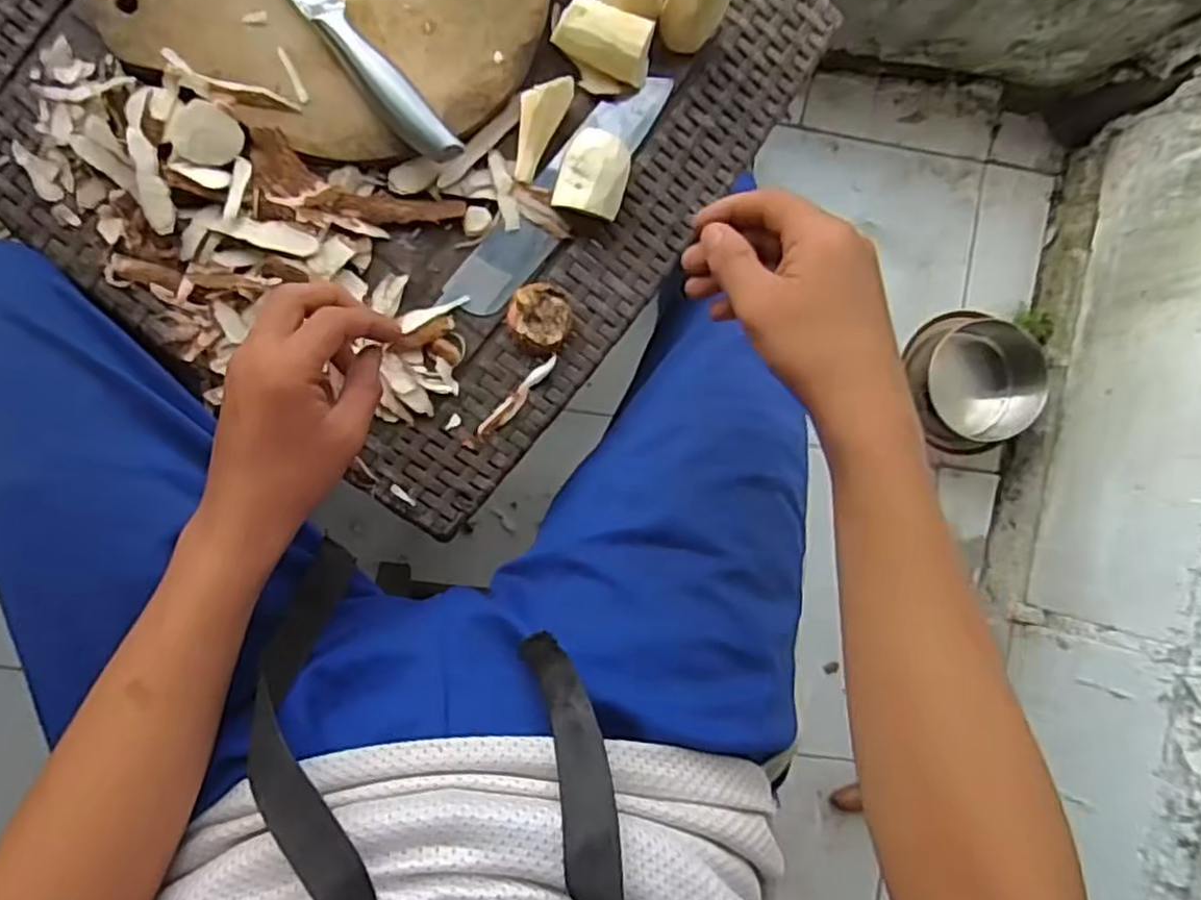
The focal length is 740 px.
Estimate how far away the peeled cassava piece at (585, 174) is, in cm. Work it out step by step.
Edge pixels: (604, 130), (581, 214)
Physical size ≈ 5.5 cm
Size in the image = √((604 - 581)² + (214 - 130)²) = 87 px
Depth = focal length × physical size / size in the image = 740 × 5.5 / 87 = 46.8 cm
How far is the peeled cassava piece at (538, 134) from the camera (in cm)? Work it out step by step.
Edge pixels: (570, 76), (517, 182)
Physical size ≈ 7.3 cm
Size in the image = √((570 - 517)² + (182 - 76)²) = 119 px
Depth = focal length × physical size / size in the image = 740 × 7.3 / 119 = 45.4 cm
